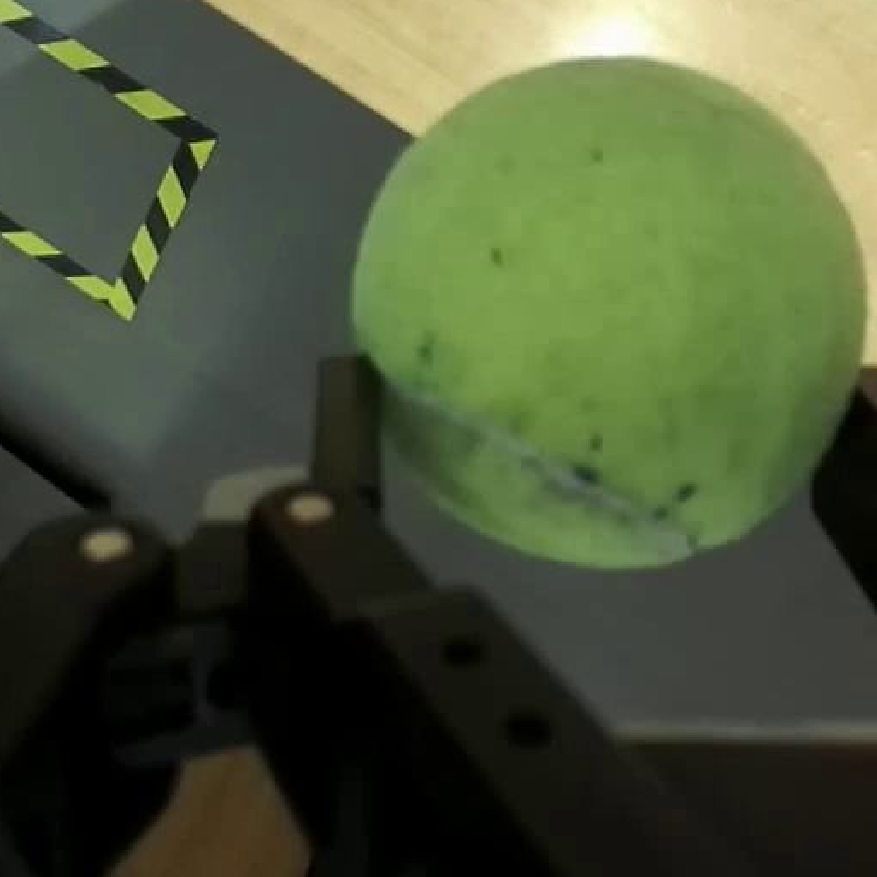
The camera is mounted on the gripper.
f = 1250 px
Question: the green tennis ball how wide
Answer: Maybe 5.8cm.

